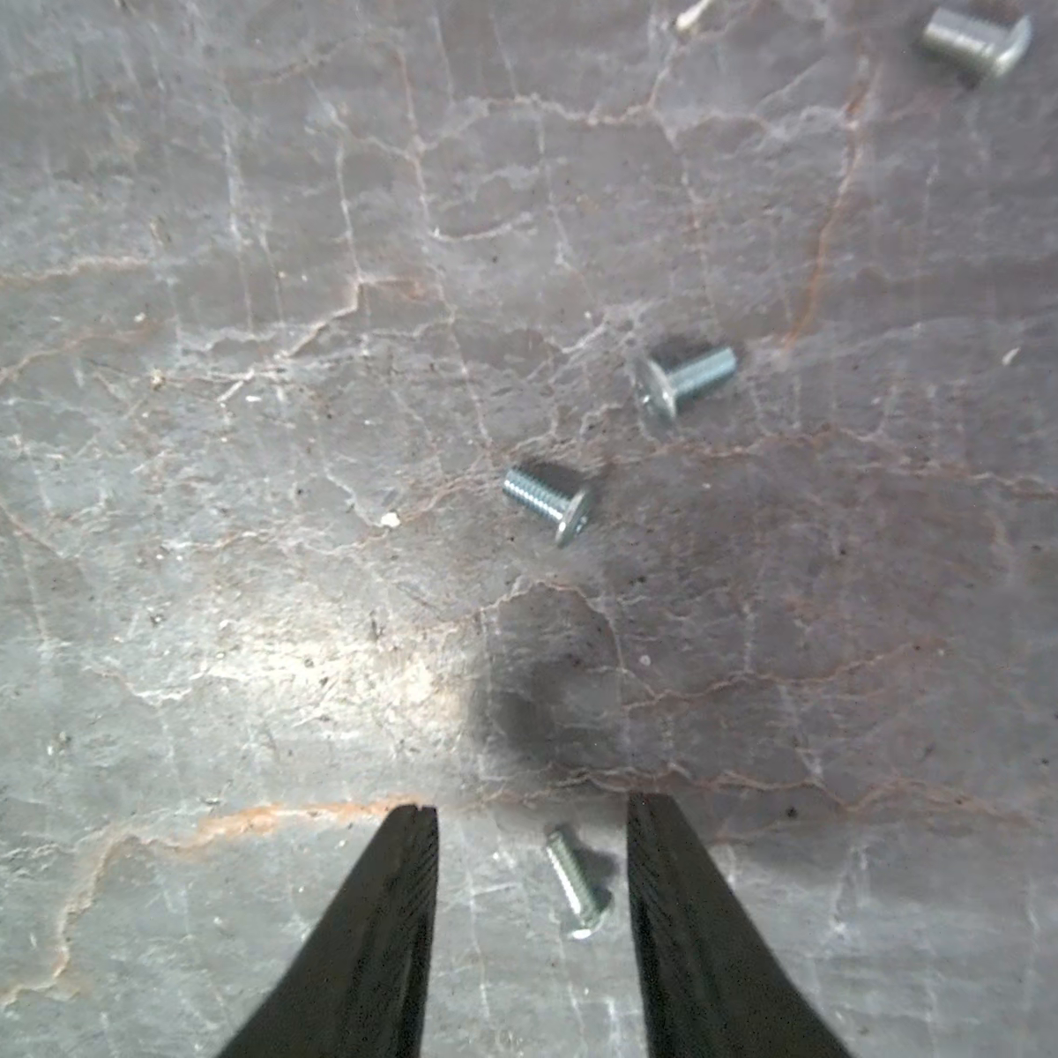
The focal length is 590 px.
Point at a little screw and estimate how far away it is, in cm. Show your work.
Location: (588, 905)
Edges: (565, 831), (593, 932)
Size in pixels = √((593 - 565)² + (932 - 831)²) = 105 px
Actual size ≈ 2.1 cm
Depth = focal length · actual size / size in pixels = 590 · 2.1 / 105 = 11.8 cm
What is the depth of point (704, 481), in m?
0.106
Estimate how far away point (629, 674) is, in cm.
11.3
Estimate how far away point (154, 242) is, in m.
0.112
